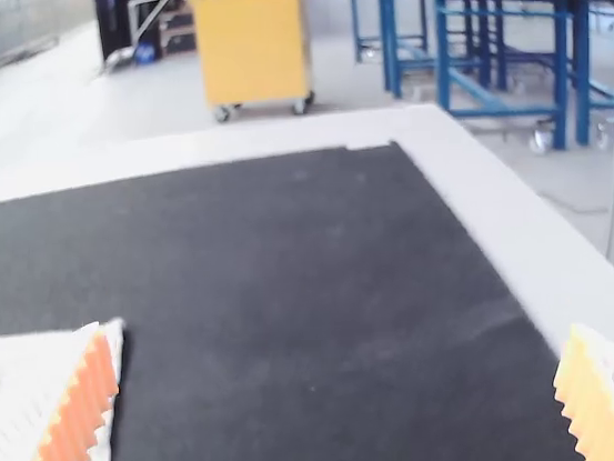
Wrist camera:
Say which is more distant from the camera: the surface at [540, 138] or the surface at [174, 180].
The surface at [540, 138] is the farther one.

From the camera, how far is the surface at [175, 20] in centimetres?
Somewhere near 603 cm.

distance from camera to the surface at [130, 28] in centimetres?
Maybe 618 cm.

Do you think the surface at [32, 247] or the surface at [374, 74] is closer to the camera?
It looks like the surface at [32, 247] is nearer.

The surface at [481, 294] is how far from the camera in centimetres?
It's roughly 52 cm from the lens.

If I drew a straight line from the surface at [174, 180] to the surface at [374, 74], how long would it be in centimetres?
Approximately 391 cm.

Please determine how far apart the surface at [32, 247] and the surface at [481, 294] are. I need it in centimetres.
Approximately 54 cm.

